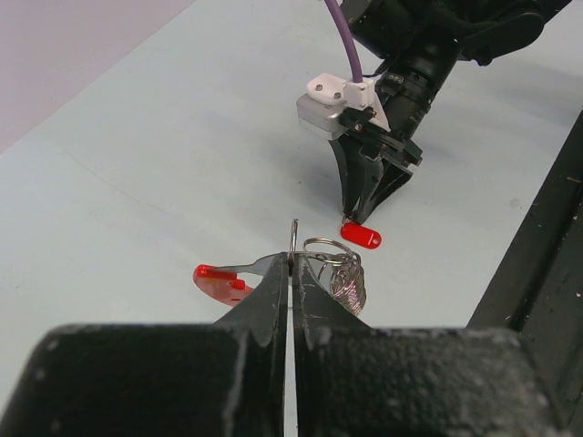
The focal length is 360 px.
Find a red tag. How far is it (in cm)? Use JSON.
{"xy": [355, 232], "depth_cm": 41.2}
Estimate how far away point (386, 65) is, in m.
0.333
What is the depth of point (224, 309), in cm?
39.2
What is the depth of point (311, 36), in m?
0.603
